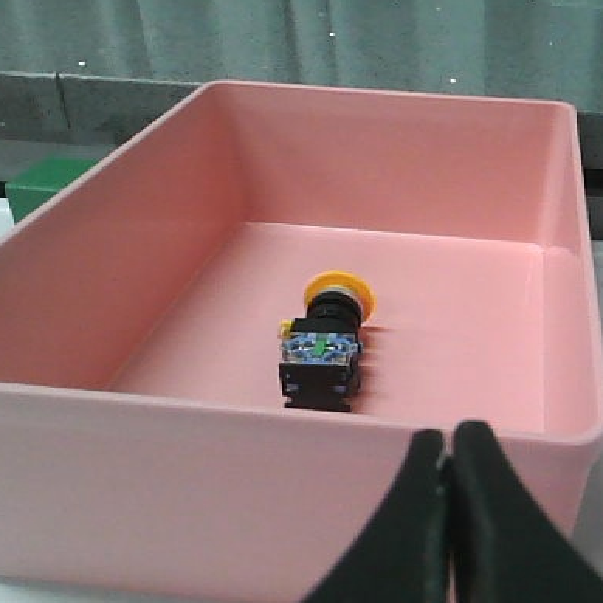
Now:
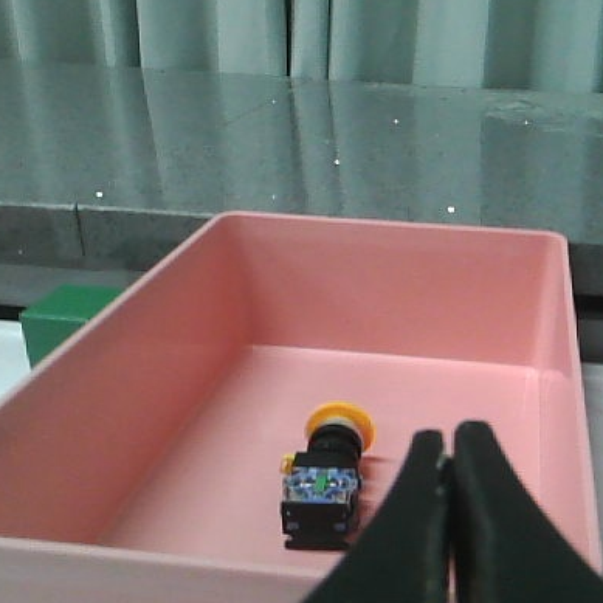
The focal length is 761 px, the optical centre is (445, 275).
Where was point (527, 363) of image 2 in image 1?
[534, 240]
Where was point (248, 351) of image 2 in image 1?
[244, 227]
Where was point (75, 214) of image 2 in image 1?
[56, 83]
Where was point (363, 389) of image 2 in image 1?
[363, 265]
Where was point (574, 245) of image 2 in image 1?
[583, 116]
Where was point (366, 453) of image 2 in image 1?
[366, 323]
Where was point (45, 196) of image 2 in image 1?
[25, 65]
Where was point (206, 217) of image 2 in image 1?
[194, 86]
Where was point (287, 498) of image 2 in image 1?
[286, 360]
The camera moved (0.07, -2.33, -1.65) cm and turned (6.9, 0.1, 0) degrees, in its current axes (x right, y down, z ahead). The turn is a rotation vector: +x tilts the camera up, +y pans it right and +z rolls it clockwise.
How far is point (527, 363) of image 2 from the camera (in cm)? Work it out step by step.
In image 1: (534, 240)
Lens distortion: small
Without the rotation = (534, 240) rotated by (-6.9, -0.1, 0) degrees = (533, 332)
Parallax in y = 332 - 363 = -31 px
Pixels from centre = 332 - 275 = 57 px
Depth = (focal length · move down - pixels from centre · move ahead) / parallax = (761 · (-2.33) - 57 · (-1.65)) / (-31) = (-1773.13 - (-94.05)) / (-31) = -1679.08 / (-31) = 54.2 cm
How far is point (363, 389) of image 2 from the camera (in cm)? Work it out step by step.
In image 1: (363, 265)
Lens distortion: small
Without the rotation = (363, 265) rotated by (-6.9, -0.1, 0) degrees = (361, 357)
Parallax in y = 357 - 389 = -32 px
Pixels from centre = 357 - 275 = 82 px
Depth = (focal length · move down - pixels from centre · move ahead) / parallax = (761 · (-2.33) - 82 · (-1.65)) / (-32) = (-1773.13 - (-135.3)) / (-32) = -1637.83 / (-32) = 51.2 cm
